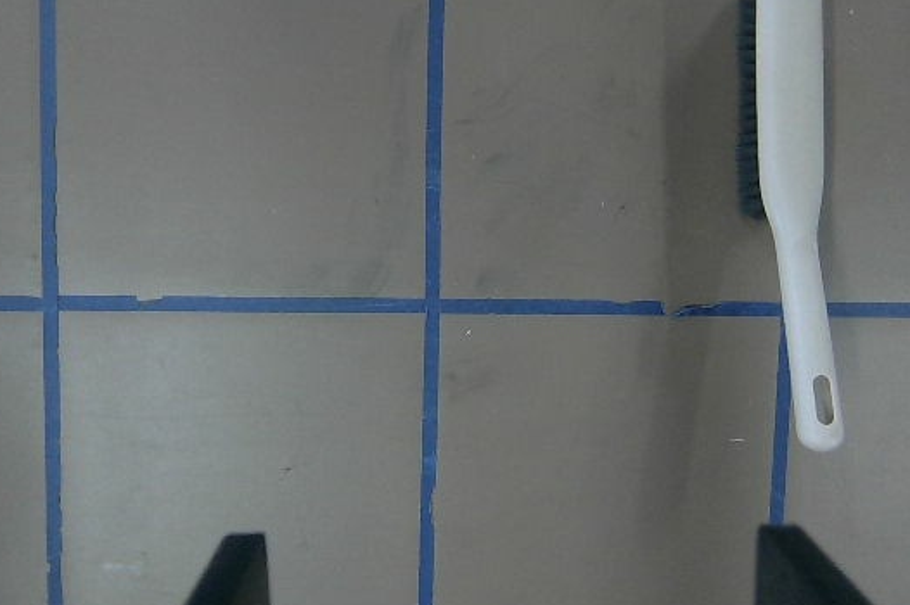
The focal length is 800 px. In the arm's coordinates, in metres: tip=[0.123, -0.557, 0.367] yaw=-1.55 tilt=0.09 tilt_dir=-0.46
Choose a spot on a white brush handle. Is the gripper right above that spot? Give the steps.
White brush handle: at (788, 2)
Where the gripper would land: (446, 337)
Error right in the picture: about 0.208 m
Error up in the picture: about 0.205 m
Picture right, in the arm's axes = (cos(yaw), sin(yaw)) = (cos(-1.55), sin(-1.55)) = (0.021, -1.000)
Picture up, in the arm's axes = (-sin(yaw), cos(yaw)) = (1.000, 0.021)
Move = error right * picture right + error up * picture up = 0.208 * (0.021, -1.000) + 0.205 * (1.000, 0.021) = (0.209, -0.204) m
Goal = tip + move = (0.123, -0.557) + (0.209, -0.204) = (0.332, -0.761) m
Distance to move = sqrt(0.209^2 + (-0.204)^2) = 0.292 m
Lined up (within 0.02 m)? 0.292 >= 0.02, so no
